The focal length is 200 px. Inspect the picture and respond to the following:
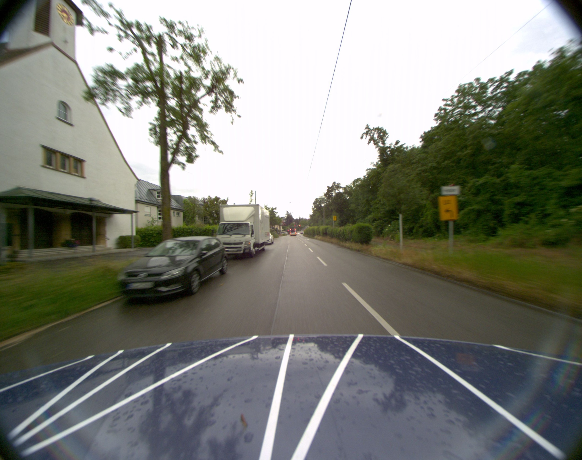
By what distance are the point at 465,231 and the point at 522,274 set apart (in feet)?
46.5

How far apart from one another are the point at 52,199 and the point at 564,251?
26408mm

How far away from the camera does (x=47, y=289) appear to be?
4.16 metres

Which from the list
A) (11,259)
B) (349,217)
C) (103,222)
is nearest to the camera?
(11,259)

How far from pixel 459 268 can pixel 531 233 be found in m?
7.89

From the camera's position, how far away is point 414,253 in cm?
910

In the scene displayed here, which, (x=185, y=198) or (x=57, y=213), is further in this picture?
(x=185, y=198)

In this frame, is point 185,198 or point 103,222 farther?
point 185,198

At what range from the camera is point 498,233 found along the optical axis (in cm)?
1204

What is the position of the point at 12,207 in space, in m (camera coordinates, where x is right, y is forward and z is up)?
(-14.60, 10.69, 1.30)

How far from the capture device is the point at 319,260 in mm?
10864

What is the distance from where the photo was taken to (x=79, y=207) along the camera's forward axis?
40.0 feet

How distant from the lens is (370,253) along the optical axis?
1329cm

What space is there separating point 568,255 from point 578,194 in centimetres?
370

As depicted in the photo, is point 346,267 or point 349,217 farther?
point 349,217

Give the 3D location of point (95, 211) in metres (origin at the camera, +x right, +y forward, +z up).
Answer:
(-12.87, 13.40, 1.37)

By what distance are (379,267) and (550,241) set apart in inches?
303

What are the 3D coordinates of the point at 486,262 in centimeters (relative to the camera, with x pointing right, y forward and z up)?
(521, 549, -82)

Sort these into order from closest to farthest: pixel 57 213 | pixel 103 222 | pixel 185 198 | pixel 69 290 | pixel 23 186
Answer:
pixel 69 290 < pixel 23 186 < pixel 57 213 < pixel 103 222 < pixel 185 198

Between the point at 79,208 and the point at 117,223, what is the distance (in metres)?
5.10

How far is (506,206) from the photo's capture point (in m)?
12.0

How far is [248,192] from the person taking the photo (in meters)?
30.7

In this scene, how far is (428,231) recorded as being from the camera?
1893cm
